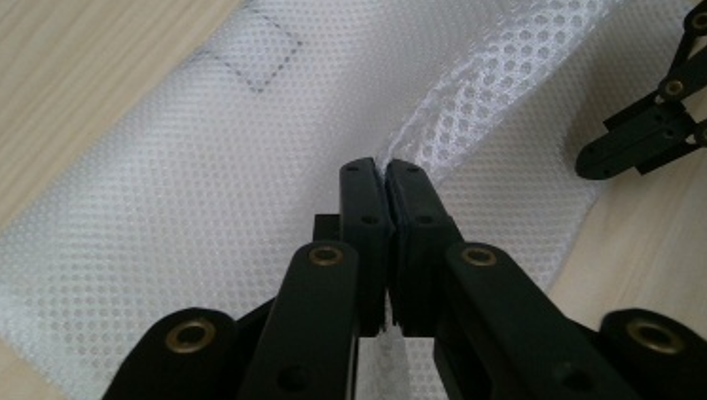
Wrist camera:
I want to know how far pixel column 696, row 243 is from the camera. About 184 millimetres from the camera.
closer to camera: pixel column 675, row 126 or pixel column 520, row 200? Going with pixel column 675, row 126.
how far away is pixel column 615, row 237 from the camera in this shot 184 millimetres.
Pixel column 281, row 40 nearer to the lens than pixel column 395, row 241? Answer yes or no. no
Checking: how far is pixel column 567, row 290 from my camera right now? Looks like 177 millimetres.
